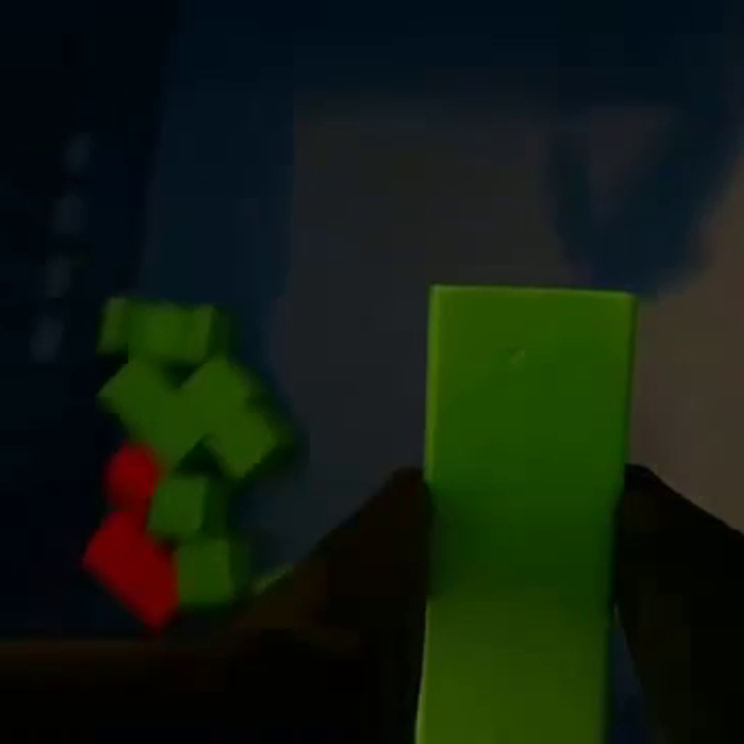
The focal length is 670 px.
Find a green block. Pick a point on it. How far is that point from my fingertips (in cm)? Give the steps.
Where the fingertips would meet: pixel (526, 495), depth ~ 11.0 cm
Green block: pixel (213, 567), depth ~ 32.5 cm
Ahead = object depth - fingertip depth = 32.5 - 11.0 = 21.5 cm
Right of the fingertips ~ -13.2 cm
Down from the fingertips ~ 7.3 cm
Distance = sqrt(ahead**2 + right**2 + down**2) = sqrt(21.5**2 + (-13.2)**2 + 7.3**2) = 26.3 cm
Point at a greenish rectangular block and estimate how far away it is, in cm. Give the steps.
Position in the image: (139, 395)
Edge pixels: (128, 433), (176, 391)
Apparent size = sqrt((176 - 128)**2 + (433 - 391)**2) = 64 px
Physical size ~ 3.3 cm
Depth = focal length * physical size / apparent size = 670 * 3.3 / 64 = 34.5 cm
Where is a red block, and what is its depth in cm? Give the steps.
Position in the image: (125, 559)
Edge pixels: (113, 594), (161, 546)
Apparent size = sqrt((161 - 113)**2 + (594 - 546)**2) = 68 px
Physical size ~ 3.6 cm
Depth = focal length * physical size / apparent size = 670 * 3.6 / 68 = 35.5 cm
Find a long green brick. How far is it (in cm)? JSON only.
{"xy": [530, 354], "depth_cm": 9.4}
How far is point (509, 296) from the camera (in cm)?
9.4
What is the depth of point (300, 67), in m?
0.384
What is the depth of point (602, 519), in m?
0.095
